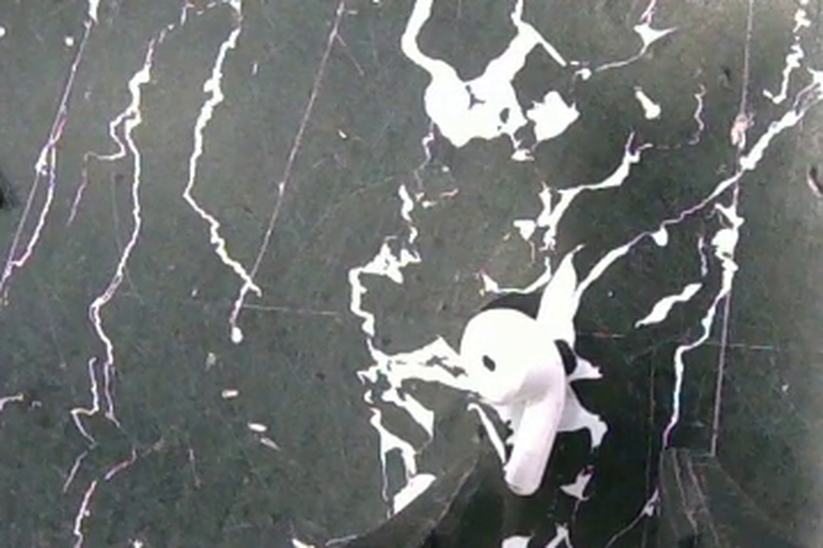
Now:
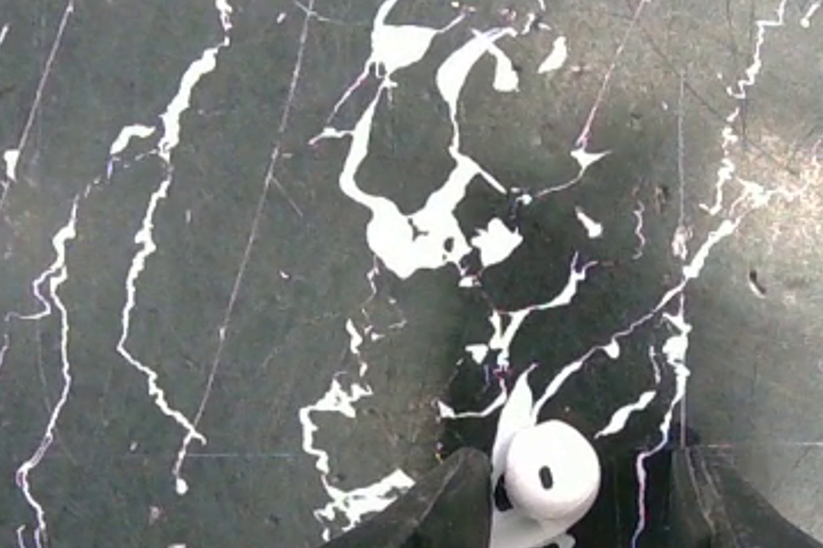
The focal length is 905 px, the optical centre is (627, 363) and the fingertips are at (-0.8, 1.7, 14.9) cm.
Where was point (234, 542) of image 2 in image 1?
[282, 393]
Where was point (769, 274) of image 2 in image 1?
out of view
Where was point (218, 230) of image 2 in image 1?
[282, 84]
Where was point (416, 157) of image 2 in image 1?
[478, 21]
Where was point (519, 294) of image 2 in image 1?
[571, 172]
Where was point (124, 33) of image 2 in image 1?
out of view
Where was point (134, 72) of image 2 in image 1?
out of view
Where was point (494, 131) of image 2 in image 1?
[558, 0]
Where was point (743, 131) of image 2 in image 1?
[817, 16]
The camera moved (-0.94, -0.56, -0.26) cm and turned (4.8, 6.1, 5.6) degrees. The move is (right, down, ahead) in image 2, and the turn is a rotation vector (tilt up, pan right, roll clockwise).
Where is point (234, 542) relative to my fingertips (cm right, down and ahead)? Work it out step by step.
In image 1: (282, 393)
Lens distortion: small
Without the rotation = (282, 393) rotated by (-4.8, -6.1, -5.6) degrees = (172, 513)
Shift in x = 172 − 234 = -62 px
Pixels from centre = 172 − 627 = -455 px
Depth = (focal length × move right − pixels from centre × move ahead) ÷ shift = (905 × (-0.94) − (-455) × (-0.26)) ÷ (-62) = (-850.7 − 118.3) ÷ (-62) = -969 ÷ (-62) = 15.6 cm
Right of the camera = (x − centre x) × depth ÷ focal length = (234 − 627) × 15.6 ÷ 905 = -6.8 cm
Down from the camera = (y − centre y) × depth ÷ focal length = (542 − 363) × 15.6 ÷ 905 = 3.1 cm
From the fingertips = (right, down, depth) − fingertips = (-6.8, 3.1, 15.6) − (-0.8, 1.7, 14.9) = (-6.0, 1.4, 0.7) cm
Is that point where the fingertips would close? no
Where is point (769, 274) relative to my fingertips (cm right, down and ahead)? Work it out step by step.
In image 1: out of view, so can't triangulate
Depth by eye ≈ 14.8 cm
Right of the camera = (x − centre x) × depth ÷ focal length = (769 − 627) × 14.8 ÷ 905 = 2.3 cm
Down from the camera = (y − centre y) × depth ÷ focal length = (274 − 363) × 14.8 ÷ 905 = -1.5 cm
From the fingertips = (right, down, depth) − fingertips = (2.3, -1.5, 14.8) − (-0.8, 1.7, 14.9) = (3.1, -3.2, -0.1) cm
Is that point where the fingertips would close? no
